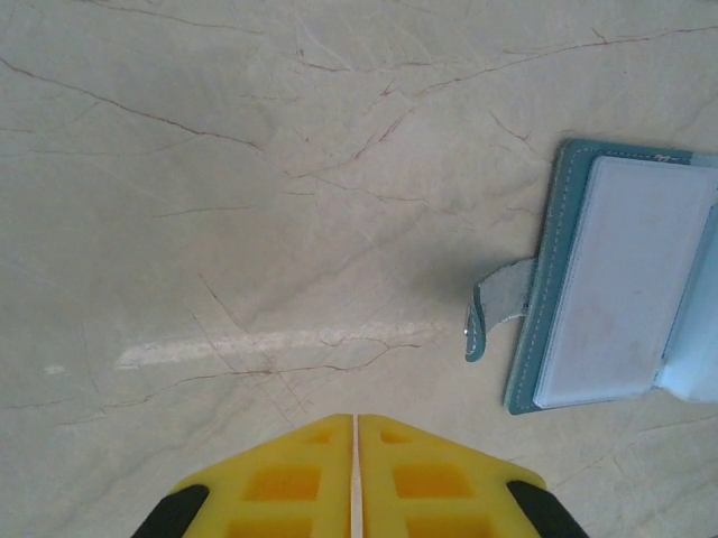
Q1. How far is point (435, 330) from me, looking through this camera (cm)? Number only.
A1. 15.2

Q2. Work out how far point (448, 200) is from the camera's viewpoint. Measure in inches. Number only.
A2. 5.4

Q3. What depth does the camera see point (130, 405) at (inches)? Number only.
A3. 4.9

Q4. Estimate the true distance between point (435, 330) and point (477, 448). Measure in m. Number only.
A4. 0.061

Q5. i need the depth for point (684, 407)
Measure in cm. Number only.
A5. 21.4

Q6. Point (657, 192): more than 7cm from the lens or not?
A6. Yes.

